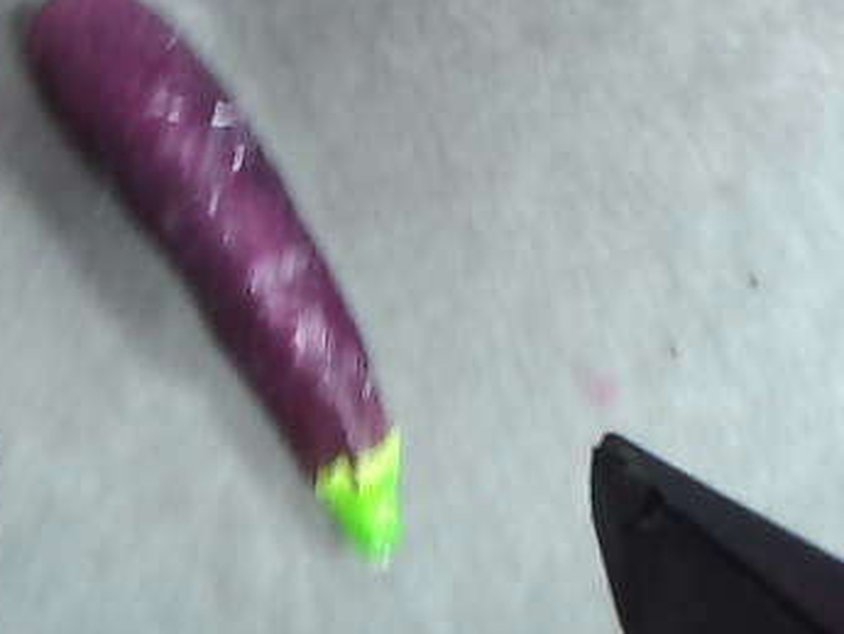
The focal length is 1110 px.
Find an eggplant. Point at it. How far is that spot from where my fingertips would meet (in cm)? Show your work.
Where the fingertips would meet: pixel (294, 476), depth ~ 13.3 cm
Eggplant: pixel (209, 253), depth ~ 28.3 cm
Ahead = object depth - fingertip depth = 28.3 - 13.3 = 15.0 cm
Right of the fingertips ~ -2.2 cm
Down from the fingertips ~ -2.6 cm
Straight-line distance = sqrt(ahead**2 + right**2 + down**2) = sqrt(15.0**2 + (-2.2)**2 + (-2.6)**2) = 15.4 cm
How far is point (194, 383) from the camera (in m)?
0.306
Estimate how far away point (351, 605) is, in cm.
30.8
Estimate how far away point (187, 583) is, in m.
0.289
